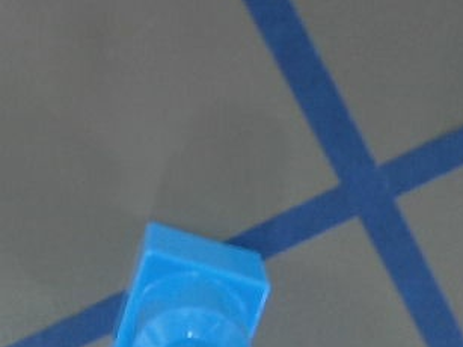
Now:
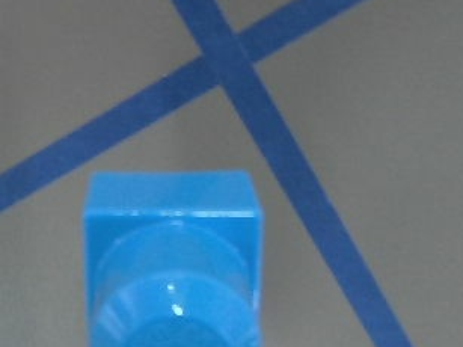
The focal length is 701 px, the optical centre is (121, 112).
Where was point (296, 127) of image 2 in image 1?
[436, 265]
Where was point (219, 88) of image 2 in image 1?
[356, 219]
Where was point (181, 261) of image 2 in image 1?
moved
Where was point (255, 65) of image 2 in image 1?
[397, 199]
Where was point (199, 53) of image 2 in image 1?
[337, 184]
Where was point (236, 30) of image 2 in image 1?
[378, 162]
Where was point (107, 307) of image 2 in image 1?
moved
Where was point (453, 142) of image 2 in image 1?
out of view
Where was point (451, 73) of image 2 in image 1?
out of view
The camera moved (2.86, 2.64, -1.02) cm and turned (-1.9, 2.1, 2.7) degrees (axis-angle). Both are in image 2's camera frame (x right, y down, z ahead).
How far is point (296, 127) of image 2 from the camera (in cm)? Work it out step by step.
Match in image 1: (436, 265)
Lens distortion: small
Without the rotation = (436, 265) rotated by (1.9, -2.1, -2.7) degrees = (410, 225)
Disparity in x = 410 - 296 = 114 px
Pixels from centre = 410 - 121 = 289 px
Depth = (focal length * move right - pixels from centre * move ahead) / disparity = (701 * 2.86 - 289 * (-1.02)) / 114 = (2004.86 - (-294.78)) / 114 = 2299.64 / 114 = 20.2 cm
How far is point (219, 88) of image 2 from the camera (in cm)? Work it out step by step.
Match in image 1: (356, 219)
Lens distortion: small
Without the rotation = (356, 219) rotated by (1.9, -2.1, -2.7) degrees = (331, 184)
Disparity in x = 331 - 219 = 112 px
Pixels from centre = 331 - 121 = 210 px
Depth = (focal length * move right - pixels from centre * move ahead) / disparity = (701 * 2.86 - 210 * (-1.02)) / 112 = (2004.86 - (-214.2)) / 112 = 2219.06 / 112 = 19.8 cm
